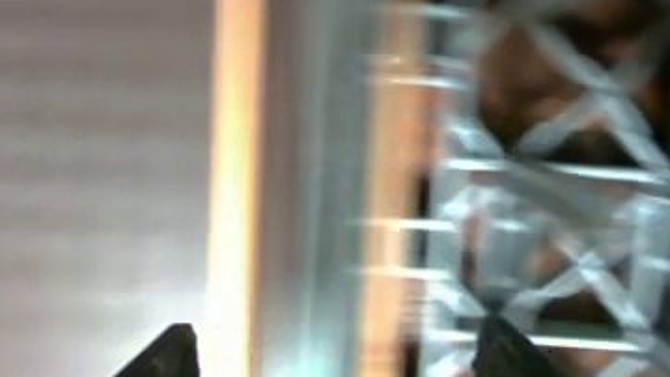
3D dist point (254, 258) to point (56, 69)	3.6 in
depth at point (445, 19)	7.5 in
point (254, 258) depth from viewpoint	8.0 in
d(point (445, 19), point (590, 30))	1.9 in
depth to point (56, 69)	7.8 in
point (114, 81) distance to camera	7.8 in
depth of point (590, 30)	7.6 in
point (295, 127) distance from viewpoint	7.7 in
